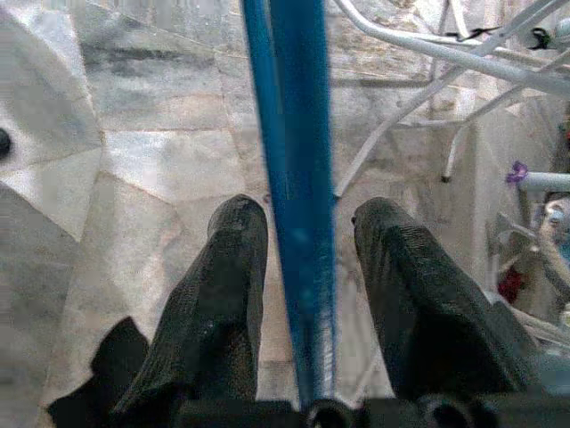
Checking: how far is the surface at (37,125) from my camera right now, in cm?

64.0

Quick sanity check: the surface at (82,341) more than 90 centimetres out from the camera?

No.

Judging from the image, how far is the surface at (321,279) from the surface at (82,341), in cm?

78.6

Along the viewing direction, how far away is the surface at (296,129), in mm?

78

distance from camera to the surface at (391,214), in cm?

9.1

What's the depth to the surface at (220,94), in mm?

794

